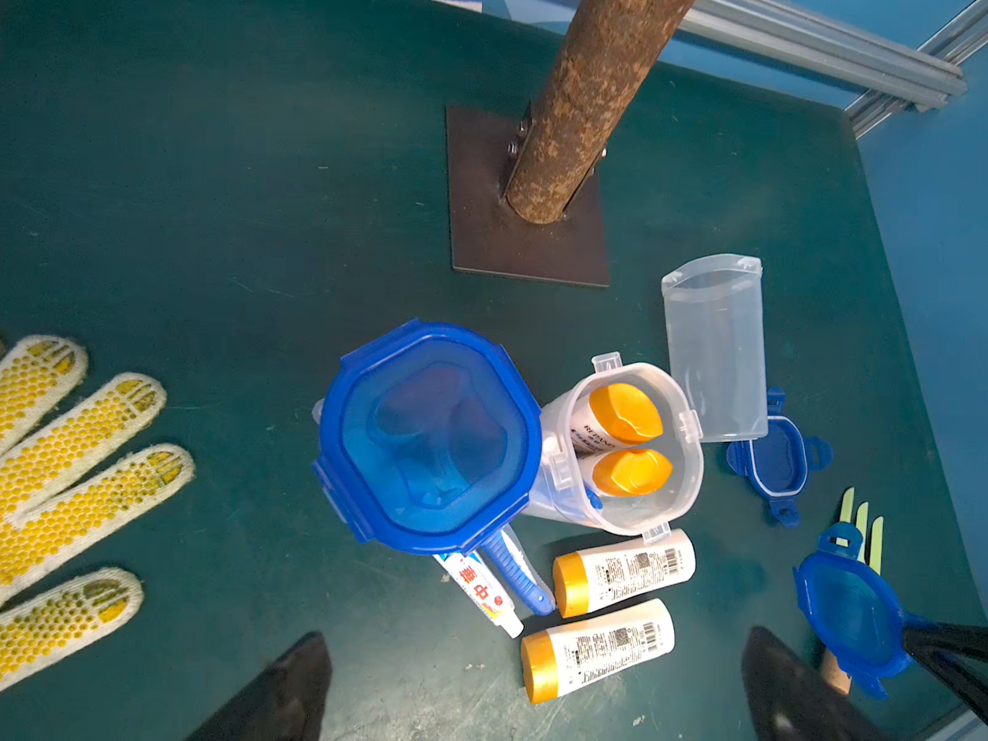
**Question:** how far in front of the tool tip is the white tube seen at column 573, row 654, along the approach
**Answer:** 12.1 cm

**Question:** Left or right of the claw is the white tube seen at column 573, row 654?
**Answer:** right

